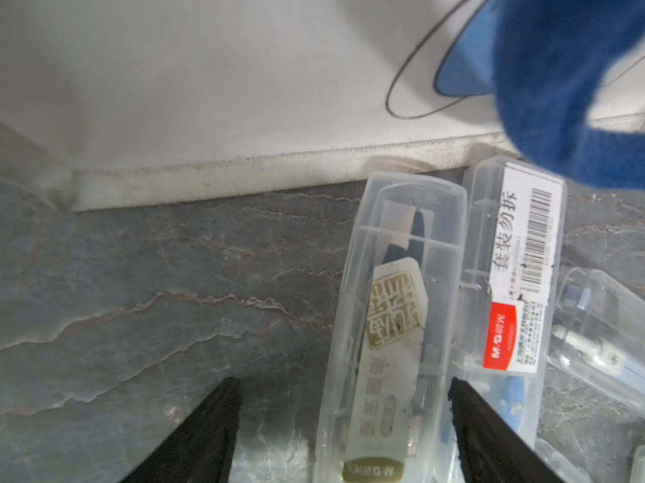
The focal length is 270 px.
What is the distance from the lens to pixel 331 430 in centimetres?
9.0

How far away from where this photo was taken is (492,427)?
0.215ft

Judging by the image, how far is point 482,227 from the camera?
9.9 cm

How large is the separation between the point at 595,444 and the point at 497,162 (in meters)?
0.140

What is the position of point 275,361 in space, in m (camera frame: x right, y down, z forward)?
(-0.017, 0.041, 0.102)

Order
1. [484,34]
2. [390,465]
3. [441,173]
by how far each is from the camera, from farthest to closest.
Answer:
[441,173], [390,465], [484,34]

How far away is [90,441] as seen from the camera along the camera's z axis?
0.308 feet

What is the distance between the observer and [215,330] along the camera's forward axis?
0.324 feet

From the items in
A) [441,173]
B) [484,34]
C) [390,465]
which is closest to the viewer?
[484,34]

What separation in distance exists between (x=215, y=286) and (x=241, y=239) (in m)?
0.018

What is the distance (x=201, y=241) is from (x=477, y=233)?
101mm

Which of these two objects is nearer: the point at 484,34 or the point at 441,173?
the point at 484,34

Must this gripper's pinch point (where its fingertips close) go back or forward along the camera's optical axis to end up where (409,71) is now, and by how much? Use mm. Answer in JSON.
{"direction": "back", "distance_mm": 21}

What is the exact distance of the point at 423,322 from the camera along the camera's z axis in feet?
0.308

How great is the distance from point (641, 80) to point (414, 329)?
0.142m

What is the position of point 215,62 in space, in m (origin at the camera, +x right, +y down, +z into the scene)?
(-0.024, -0.038, 0.063)

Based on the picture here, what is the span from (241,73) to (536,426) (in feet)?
0.526

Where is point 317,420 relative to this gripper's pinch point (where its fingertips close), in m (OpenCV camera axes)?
(-0.009, 0.014, 0.008)

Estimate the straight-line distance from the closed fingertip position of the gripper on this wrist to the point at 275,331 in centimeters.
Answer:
3.1

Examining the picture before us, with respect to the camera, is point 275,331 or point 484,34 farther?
point 275,331

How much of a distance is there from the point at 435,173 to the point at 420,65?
48mm

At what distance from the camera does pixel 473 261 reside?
99mm

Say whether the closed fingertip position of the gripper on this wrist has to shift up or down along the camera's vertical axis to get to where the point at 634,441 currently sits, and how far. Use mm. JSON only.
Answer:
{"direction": "down", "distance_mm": 47}

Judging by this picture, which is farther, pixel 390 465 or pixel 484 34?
pixel 390 465

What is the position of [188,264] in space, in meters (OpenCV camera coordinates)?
(-0.046, 0.007, 0.097)

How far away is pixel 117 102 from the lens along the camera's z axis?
68 millimetres

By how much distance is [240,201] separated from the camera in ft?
0.327
